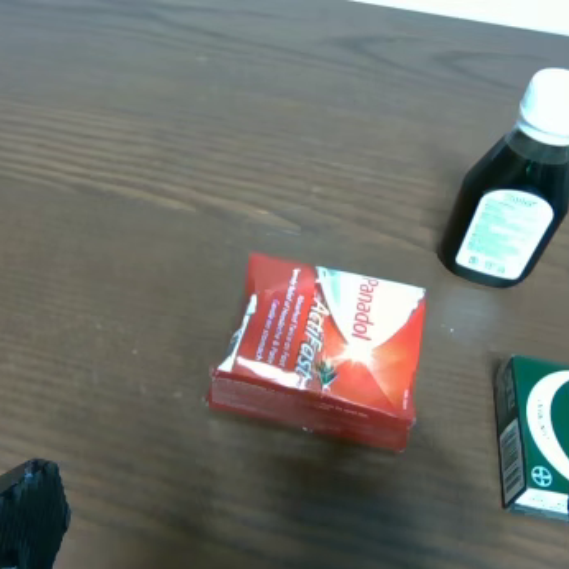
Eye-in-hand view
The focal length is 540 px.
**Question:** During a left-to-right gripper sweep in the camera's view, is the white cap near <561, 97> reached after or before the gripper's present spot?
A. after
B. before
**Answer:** A

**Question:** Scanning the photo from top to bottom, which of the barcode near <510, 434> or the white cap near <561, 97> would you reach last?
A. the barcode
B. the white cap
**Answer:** A

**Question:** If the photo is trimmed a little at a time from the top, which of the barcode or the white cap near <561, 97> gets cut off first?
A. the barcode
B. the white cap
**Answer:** B

